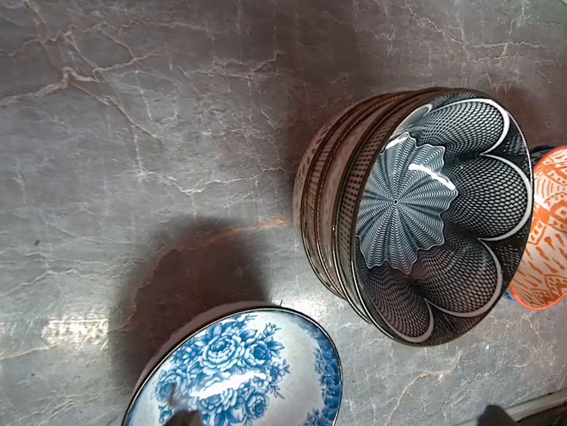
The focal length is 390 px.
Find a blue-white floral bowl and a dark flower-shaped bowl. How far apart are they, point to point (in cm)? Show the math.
Blue-white floral bowl: pixel (232, 403), depth ≈ 24.5 cm
Dark flower-shaped bowl: pixel (434, 217), depth ≈ 23.1 cm
Difference across the image ≈ 16.6 cm
Depth difference = 24.5 − 23.1 = 1.4 cm
Straight-line distance = √(difference across the image² + depth difference²) = √(16.6² + 1.4²) = 16.7 cm
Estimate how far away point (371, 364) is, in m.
0.320
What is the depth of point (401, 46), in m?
0.276
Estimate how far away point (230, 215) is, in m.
0.233
